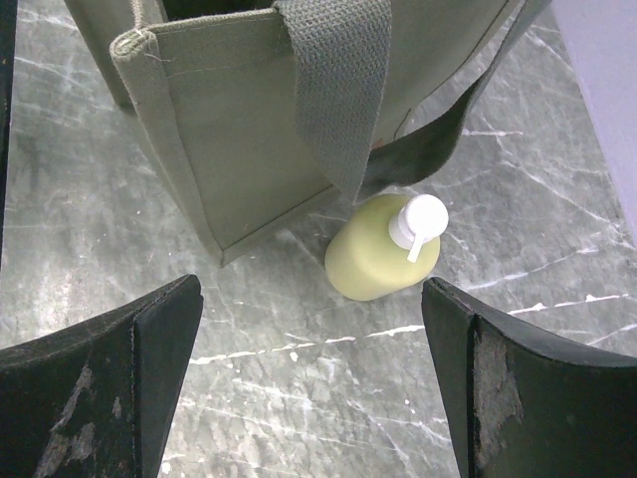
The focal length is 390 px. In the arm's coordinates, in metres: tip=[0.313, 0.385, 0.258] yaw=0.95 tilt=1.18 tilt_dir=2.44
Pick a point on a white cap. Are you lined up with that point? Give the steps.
White cap: pixel (421, 221)
Going straight down, the gripper lands at: (274, 325)
Offset right in the image: about 0.083 m
Offset up in the image: about 0.057 m
Image right, in the arm's axes = (cos(yaw), sin(yaw)) = (cos(0.95), sin(0.95)) = (0.582, 0.813)
Image up, in the arm's axes = (-sin(yaw), cos(yaw)) = (-0.813, 0.582)
Move = offset right * image right + offset up * image up = 0.083 * (0.582, 0.813) + 0.057 * (-0.813, 0.582) = (0.002, 0.101) m
Target = tip + move = (0.313, 0.385) + (0.002, 0.101) = (0.315, 0.486) m
Length of the move = sqrt(0.002^2 + 0.101^2) = 0.101 m
Lined up (within 0.02 m)? 0.101 >= 0.02, so no
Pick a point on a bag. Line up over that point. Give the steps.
Bag: pixel (257, 109)
Going straight down, the gripper lands at: (274, 325)
Offset right in the image: about -0.027 m
Offset up in the image: about 0.084 m
Image right, in the arm's axes = (cos(yaw), sin(yaw)) = (cos(0.95), sin(0.95)) = (0.582, 0.813)
Image up, in the arm's axes = (-sin(yaw), cos(yaw)) = (-0.813, 0.582)
Move = offset right * image right + offset up * image up = -0.027 * (0.582, 0.813) + 0.084 * (-0.813, 0.582) = (-0.084, 0.027) m
Target = tip + move = (0.313, 0.385) + (-0.084, 0.027) = (0.229, 0.412) m
Length of the move = sqrt((-0.084)^2 + 0.027^2) = 0.088 m
Lined up to begin with (within 0.02 m)? 0.088 >= 0.02, so no
